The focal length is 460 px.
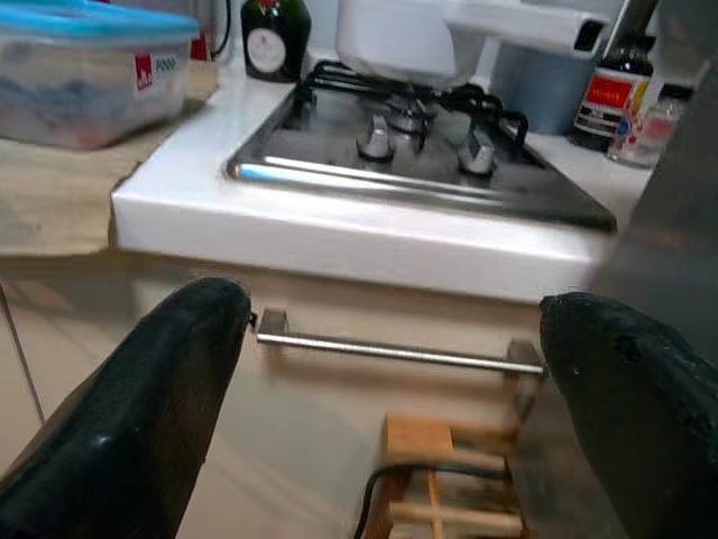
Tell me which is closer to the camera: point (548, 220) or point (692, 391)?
point (692, 391)

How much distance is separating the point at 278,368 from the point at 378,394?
79 millimetres

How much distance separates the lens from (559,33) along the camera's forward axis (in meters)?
0.381

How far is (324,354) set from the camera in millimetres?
332

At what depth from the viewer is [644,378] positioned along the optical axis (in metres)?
0.068

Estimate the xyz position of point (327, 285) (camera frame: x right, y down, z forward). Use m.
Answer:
(-0.022, 0.016, 0.301)

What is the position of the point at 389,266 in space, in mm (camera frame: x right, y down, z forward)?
(18, 3, 281)

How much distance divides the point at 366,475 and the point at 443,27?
0.456 meters

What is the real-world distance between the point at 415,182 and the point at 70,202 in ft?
0.702

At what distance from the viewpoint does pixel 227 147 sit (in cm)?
35.8

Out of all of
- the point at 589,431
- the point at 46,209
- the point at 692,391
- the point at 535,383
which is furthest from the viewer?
the point at 535,383

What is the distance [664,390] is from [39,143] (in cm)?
36.1

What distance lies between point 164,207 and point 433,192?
173 millimetres

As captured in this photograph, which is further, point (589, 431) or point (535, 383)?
point (535, 383)

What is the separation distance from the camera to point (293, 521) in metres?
0.444

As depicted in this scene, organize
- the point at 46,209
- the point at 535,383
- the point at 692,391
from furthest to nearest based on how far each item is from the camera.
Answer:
the point at 535,383 > the point at 46,209 > the point at 692,391

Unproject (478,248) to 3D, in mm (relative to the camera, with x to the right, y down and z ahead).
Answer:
(71, -8, 275)

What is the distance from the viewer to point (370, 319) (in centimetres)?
31.3

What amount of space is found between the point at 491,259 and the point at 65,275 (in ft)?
0.918

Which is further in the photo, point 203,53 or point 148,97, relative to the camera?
point 203,53

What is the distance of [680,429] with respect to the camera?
0.061 meters

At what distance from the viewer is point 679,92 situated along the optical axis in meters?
0.533

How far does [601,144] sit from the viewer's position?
1.883ft
